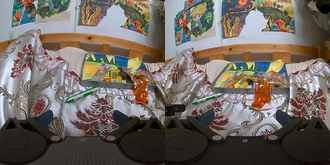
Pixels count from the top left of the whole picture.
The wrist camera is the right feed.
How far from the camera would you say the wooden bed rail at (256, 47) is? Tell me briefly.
Along the camera's viewing axis, the wooden bed rail at (256, 47) is 564 millimetres out.
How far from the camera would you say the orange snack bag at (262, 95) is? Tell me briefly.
Along the camera's viewing axis, the orange snack bag at (262, 95) is 327 millimetres out.
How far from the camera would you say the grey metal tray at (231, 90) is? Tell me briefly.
Along the camera's viewing axis, the grey metal tray at (231, 90) is 403 millimetres out.
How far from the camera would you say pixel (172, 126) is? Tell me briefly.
Along the camera's viewing axis, pixel (172, 126) is 59 millimetres out.
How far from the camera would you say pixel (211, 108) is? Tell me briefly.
Along the camera's viewing axis, pixel (211, 108) is 325 millimetres out.
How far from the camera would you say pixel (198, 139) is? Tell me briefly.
Along the camera's viewing axis, pixel (198, 139) is 46 millimetres out.
